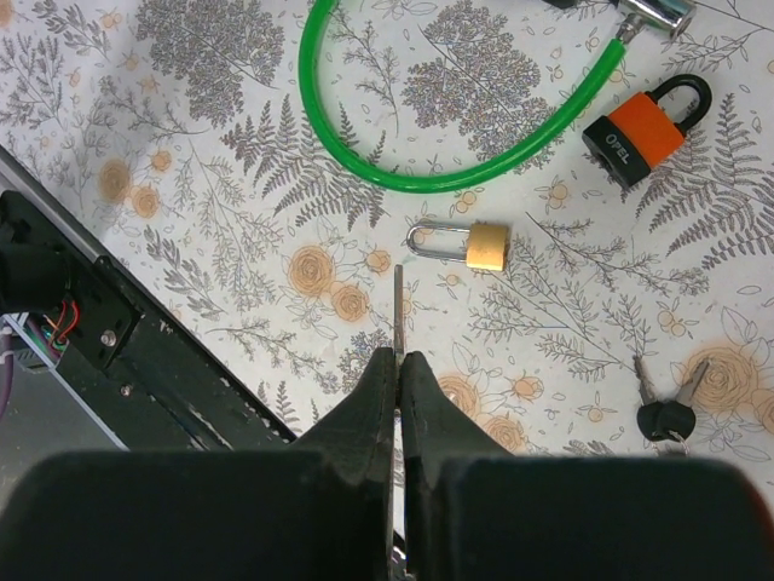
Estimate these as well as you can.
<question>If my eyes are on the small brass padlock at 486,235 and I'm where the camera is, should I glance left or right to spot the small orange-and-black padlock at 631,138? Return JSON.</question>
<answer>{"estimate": "right"}</answer>
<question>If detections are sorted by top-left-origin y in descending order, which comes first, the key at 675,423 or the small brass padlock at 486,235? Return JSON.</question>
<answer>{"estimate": "the key"}</answer>
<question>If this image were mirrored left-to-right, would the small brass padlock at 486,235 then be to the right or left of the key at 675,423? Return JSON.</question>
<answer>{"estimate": "right"}</answer>
